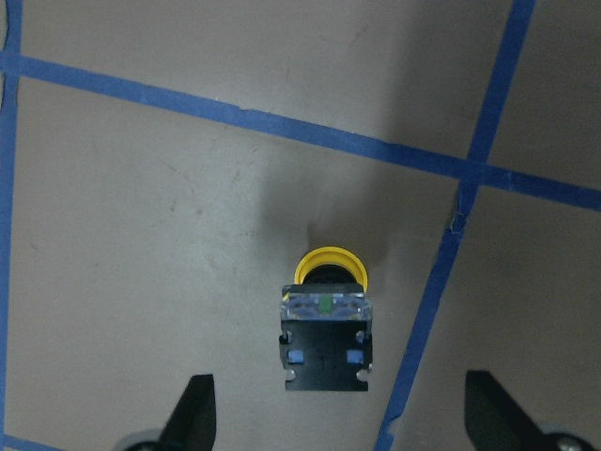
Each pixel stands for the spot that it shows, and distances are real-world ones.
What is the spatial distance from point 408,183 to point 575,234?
0.084 m

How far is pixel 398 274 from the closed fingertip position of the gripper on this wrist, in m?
0.078

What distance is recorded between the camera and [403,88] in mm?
198

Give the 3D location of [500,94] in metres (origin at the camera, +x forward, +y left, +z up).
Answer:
(0.195, -0.088, 0.059)

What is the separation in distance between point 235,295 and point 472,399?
0.429 ft

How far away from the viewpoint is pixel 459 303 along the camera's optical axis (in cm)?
22.3

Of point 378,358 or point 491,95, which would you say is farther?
point 378,358

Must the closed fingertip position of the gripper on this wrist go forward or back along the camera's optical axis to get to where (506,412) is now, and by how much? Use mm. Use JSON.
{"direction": "back", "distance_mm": 42}

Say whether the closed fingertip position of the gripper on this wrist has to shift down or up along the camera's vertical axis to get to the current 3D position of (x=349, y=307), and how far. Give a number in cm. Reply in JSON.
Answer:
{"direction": "up", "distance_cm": 2.9}

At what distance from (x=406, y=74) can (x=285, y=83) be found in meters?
0.055

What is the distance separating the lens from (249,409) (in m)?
0.250

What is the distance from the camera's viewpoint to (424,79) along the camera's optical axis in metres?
0.196

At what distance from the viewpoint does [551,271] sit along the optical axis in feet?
0.706

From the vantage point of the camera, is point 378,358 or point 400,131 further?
point 378,358

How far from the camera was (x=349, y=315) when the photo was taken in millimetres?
154

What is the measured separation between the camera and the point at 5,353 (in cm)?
25.3

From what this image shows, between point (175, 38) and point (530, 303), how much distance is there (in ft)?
0.707

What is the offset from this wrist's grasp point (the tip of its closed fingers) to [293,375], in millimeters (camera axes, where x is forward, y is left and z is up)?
(3, 16, 2)

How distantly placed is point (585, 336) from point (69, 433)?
0.300 meters

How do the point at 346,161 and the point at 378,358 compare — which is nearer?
the point at 346,161

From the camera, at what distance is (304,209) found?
0.216 meters

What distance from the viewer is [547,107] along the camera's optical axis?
0.640ft

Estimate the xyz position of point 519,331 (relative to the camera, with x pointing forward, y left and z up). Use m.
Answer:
(0.225, -0.111, -0.055)

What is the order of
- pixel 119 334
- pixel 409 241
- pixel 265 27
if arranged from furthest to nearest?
1. pixel 119 334
2. pixel 409 241
3. pixel 265 27

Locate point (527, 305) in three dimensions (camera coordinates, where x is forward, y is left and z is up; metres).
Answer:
(0.221, -0.113, -0.041)

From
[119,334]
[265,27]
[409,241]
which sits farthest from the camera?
[119,334]

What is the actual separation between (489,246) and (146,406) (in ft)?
0.693
